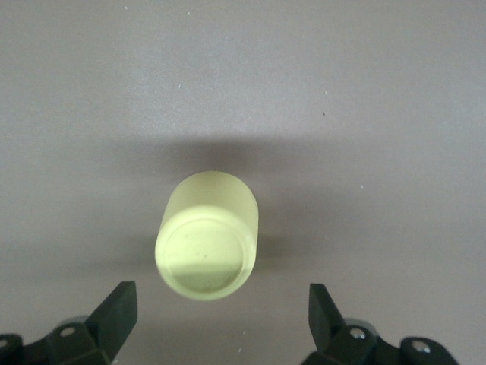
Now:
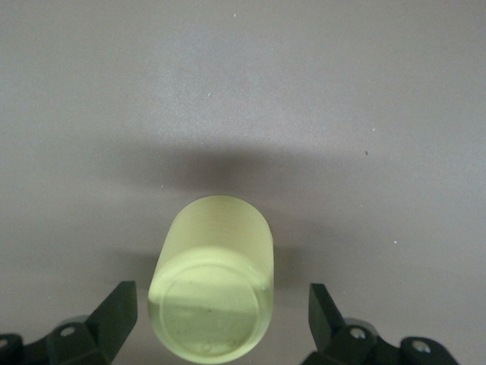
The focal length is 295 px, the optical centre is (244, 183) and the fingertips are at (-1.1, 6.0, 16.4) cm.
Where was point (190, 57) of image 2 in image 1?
[157, 56]
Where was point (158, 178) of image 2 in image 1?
[149, 165]
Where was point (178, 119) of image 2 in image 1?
[156, 112]
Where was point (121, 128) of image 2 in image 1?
[109, 128]
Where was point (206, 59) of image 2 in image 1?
[171, 56]
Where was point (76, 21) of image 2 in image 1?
[53, 42]
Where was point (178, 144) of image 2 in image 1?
[160, 134]
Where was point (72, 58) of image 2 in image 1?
[56, 75]
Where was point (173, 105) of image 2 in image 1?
[150, 100]
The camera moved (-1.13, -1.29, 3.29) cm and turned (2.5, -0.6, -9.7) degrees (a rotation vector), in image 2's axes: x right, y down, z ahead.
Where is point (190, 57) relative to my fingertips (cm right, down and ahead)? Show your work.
In image 1: (157, 56)
Lens distortion: small
Without the rotation = (157, 56) rotated by (-2.5, 0.6, 9.7) degrees = (183, 59)
Parallax in x = 183 - 190 = -7 px, too small to triangulate
Depth by eye ≈ 19.2 cm
Right of the camera = (x - centre x) * depth / focal length = (190 - 244) * 19.2 / 295 = -3.5 cm
Down from the camera = (y - centre y) * depth / focal length = (57 - 183) * 19.2 / 295 = -8.2 cm
Offset = (right, down, depth) - fingertips = (-3.5, -8.2, 19.2) - (-1.1, 6.0, 16.4) = (-2.4, -14.2, 2.8) cm
Between the fingers? no
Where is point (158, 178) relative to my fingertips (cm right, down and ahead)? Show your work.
In image 1: (149, 165)
Lens distortion: small
Without the rotation = (149, 165) rotated by (-2.5, 0.6, 9.7) degrees = (156, 162)
Parallax in y = 162 - 178 = -16 px
Pixels from centre = 162 - 183 = -21 px
Depth = (focal length * move down - pixels from centre * move ahead) / parallax = (295 * (-1.29) - (-21) * 3.29) / (-16) = (-380.55 - (-69.09)) / (-16) = -311.46 / (-16) = 19.5 cm
Right of the camera = (x - centre x) * depth / focal length = (158 - 244) * 19.5 / 295 = -5.7 cm
Down from the camera = (y - centre y) * depth / focal length = (178 - 183) * 19.5 / 295 = -0.3 cm
Offset = (right, down, depth) - fingertips = (-5.7, -0.3, 19.5) - (-1.1, 6.0, 16.4) = (-4.6, -6.3, 3.1) cm
Between the fingers? no
